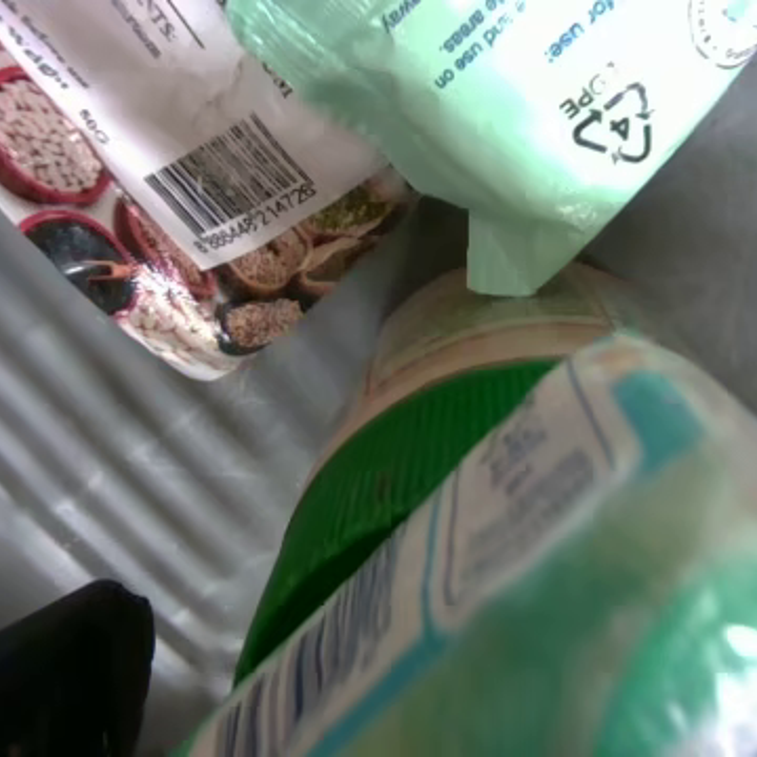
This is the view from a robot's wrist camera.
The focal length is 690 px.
From the tips of the fingers, how far forward along the approach axis is the teal packet at (526,101)? Write numbers in words.
=> One centimetre.
From the tips of the fingers, how far forward along the approach axis is the barcode at (236,171)? Write numbers in words.
=> Three centimetres.
In order to align with the barcode at (236,171), should the arm translate left or right?
=> Left.
From what the wrist cam shows, up or down to be dead-on the teal packet at (526,101)?
=> Up.
